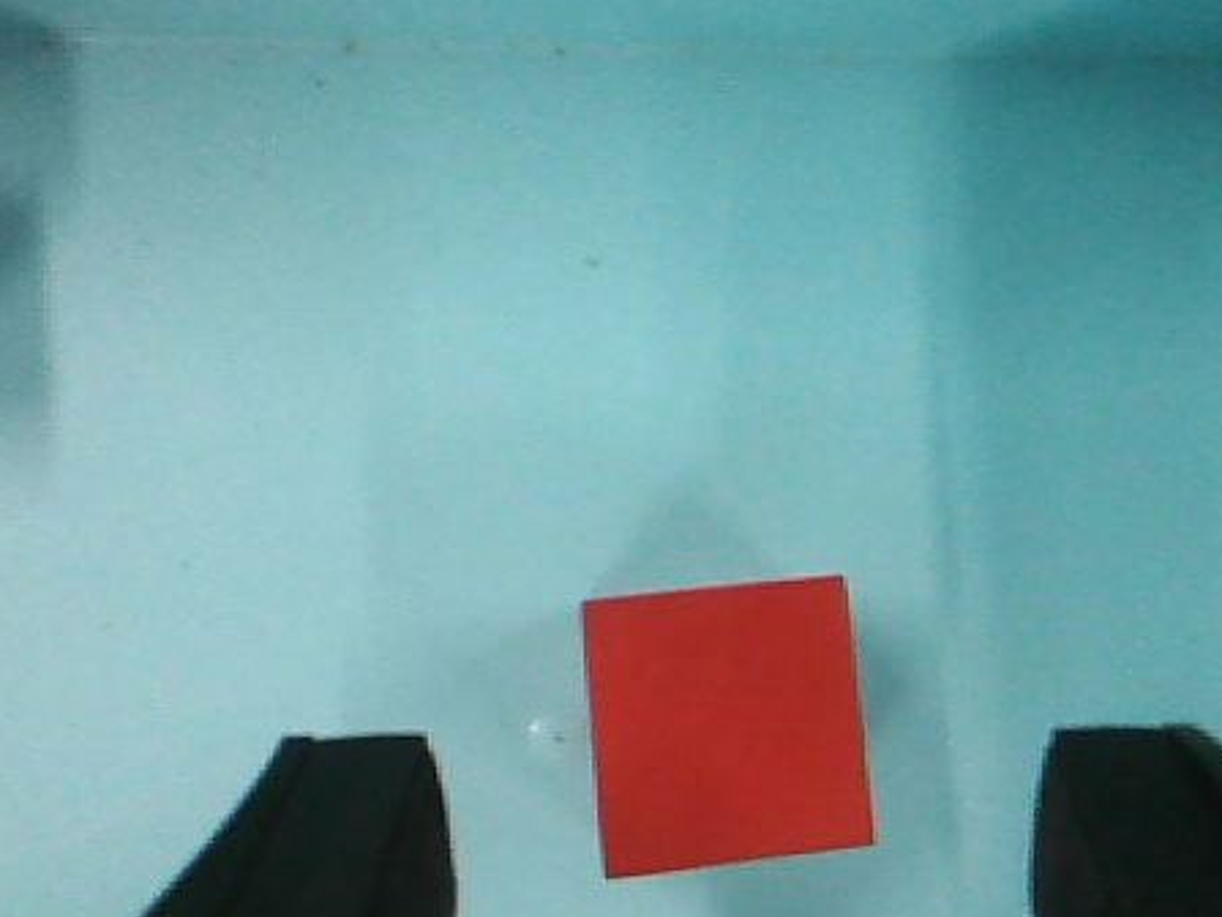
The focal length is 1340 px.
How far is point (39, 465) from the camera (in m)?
0.21
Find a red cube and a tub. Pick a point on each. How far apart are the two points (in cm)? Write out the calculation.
Red cube: pixel (729, 724), depth ≈ 17.2 cm
Tub: pixel (1155, 339), depth ≈ 23.4 cm
Gap across the image ≈ 9.2 cm
Depth gap = 23.4 − 17.2 = 6.2 cm
Total distance = √(gap across the image² + depth gap²) = √(9.2² + 6.2²) = 11.1 cm
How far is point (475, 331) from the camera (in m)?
0.22
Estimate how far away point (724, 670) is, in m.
0.17
